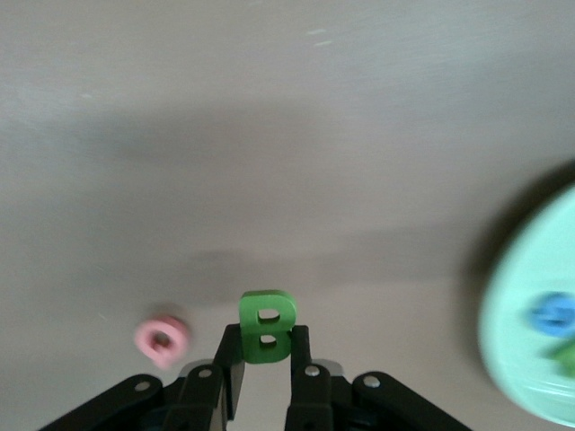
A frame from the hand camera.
The z-distance from the camera to the point at <191, 54> is 18.9 cm.
The camera sees the blue letter @ <552, 312> at a depth of 23.3 cm.
The pale green plate @ <514, 346> appears at a camera distance of 23.9 cm.
Between the point at <544, 287> and the point at <367, 17>, the one more in the foreground is the point at <367, 17>.
The camera is separated from the point at <372, 169> by 21.0 cm.
